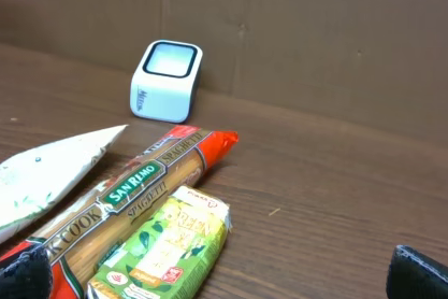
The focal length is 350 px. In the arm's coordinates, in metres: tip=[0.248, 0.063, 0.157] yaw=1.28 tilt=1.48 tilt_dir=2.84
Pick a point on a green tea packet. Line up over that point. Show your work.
Green tea packet: at (142, 287)
Where the gripper would land: below the picture
Offset right in the picture ~ -0.036 m
Offset up in the picture ~ 0.092 m
Picture right, in the arm's axes = (cos(yaw), sin(yaw)) = (cos(1.28), sin(1.28)) = (0.287, 0.958)
Picture up, in the arm's axes = (-sin(yaw), cos(yaw)) = (-0.958, 0.287)
Move = offset right * picture right + offset up * picture up = -0.036 * (0.287, 0.958) + 0.092 * (-0.958, 0.287) = (-0.098, -0.008) m
New position = tip + move = (0.248, 0.063) + (-0.098, -0.008) = (0.150, 0.055) m
Distance to move = sqrt((-0.098)**2 + (-0.008)**2) = 0.098 m
Lined up before moving (within 0.02 m)? 0.098 >= 0.02, so no
